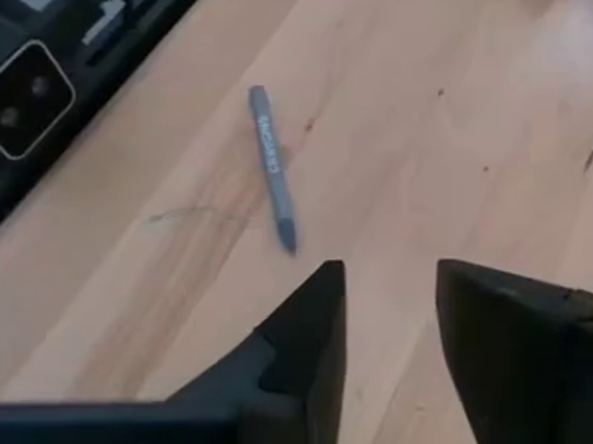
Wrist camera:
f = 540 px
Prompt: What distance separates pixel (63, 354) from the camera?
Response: 24.0 cm.

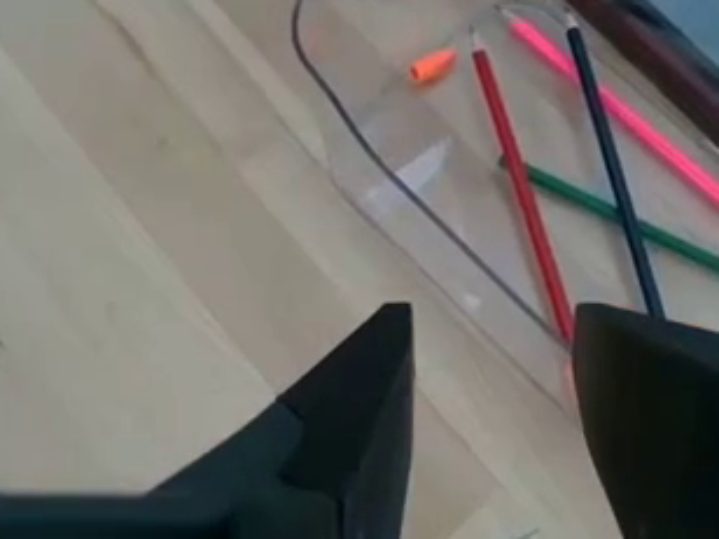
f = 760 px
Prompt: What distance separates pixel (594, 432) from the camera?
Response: 9.7 cm.

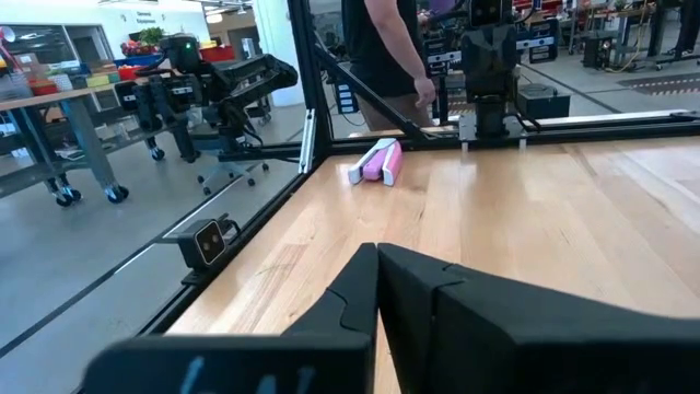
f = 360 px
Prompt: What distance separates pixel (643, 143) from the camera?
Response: 58.5 cm.

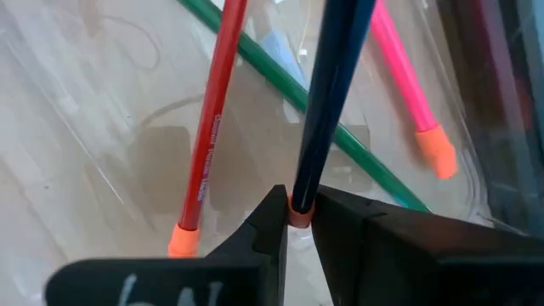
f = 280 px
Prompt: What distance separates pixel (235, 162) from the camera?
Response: 11.8 cm.

